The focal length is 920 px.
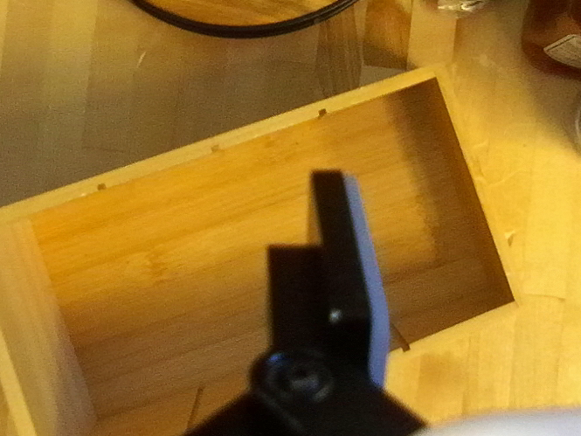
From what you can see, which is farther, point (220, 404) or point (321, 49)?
point (321, 49)

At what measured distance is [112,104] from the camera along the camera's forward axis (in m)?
0.57

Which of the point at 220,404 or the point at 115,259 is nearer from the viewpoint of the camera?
the point at 220,404

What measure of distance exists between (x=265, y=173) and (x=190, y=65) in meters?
0.08

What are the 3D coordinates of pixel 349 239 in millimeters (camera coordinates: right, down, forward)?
(8, 3, 126)

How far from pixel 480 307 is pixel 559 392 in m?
0.10

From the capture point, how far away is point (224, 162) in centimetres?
56.1

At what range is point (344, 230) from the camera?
12.8 centimetres

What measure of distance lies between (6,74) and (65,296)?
144mm

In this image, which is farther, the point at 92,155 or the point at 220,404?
the point at 92,155

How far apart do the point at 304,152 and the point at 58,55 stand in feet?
0.54

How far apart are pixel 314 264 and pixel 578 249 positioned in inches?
18.93

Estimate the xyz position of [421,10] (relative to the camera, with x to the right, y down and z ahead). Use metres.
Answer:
(0.082, -0.130, 0.569)

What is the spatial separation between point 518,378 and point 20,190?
0.33m

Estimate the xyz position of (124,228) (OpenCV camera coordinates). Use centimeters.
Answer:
(-10.2, 0.6, 56.0)

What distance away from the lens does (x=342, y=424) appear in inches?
3.99

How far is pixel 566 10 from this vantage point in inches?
19.01

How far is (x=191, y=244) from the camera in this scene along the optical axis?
0.56m

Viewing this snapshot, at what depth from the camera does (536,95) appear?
574 mm

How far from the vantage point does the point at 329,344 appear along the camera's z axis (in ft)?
0.37

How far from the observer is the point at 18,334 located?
0.47 metres
